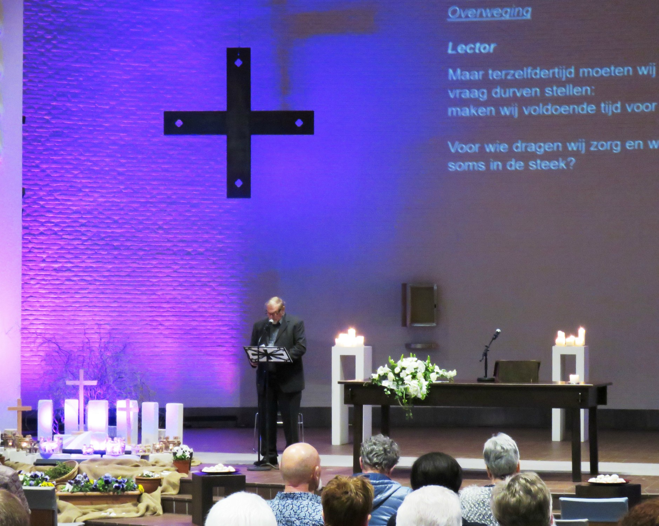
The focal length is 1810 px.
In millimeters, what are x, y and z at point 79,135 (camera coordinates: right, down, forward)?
(-2720, -1383, 19645)

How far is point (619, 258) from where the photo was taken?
18.8 meters

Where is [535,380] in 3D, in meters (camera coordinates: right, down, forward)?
(1.52, 0.87, 13.34)

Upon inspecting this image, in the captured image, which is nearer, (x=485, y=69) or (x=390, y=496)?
(x=390, y=496)

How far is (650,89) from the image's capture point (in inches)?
736

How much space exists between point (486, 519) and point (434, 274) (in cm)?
1255

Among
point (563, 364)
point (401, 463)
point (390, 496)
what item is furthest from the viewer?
point (563, 364)

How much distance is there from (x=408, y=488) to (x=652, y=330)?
11437mm

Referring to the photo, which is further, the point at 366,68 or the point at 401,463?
the point at 366,68

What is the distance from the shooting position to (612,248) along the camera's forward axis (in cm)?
1881

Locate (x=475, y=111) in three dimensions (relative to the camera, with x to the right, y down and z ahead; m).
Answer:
(1.55, -1.61, 19.19)

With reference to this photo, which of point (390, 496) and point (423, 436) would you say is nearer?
point (390, 496)

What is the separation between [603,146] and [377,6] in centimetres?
290

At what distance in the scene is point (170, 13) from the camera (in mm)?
19781

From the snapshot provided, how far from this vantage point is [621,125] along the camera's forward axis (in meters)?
18.8

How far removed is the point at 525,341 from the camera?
62.4 feet

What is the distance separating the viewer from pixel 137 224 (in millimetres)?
19614

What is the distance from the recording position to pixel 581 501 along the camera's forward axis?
8.34 m

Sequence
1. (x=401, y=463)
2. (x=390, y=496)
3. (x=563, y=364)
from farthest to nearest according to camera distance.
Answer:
(x=563, y=364) → (x=401, y=463) → (x=390, y=496)

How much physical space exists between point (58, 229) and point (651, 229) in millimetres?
6326

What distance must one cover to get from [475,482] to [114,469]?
9.33 ft

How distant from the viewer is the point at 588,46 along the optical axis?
18.9 metres

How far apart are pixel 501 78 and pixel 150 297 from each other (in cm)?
445
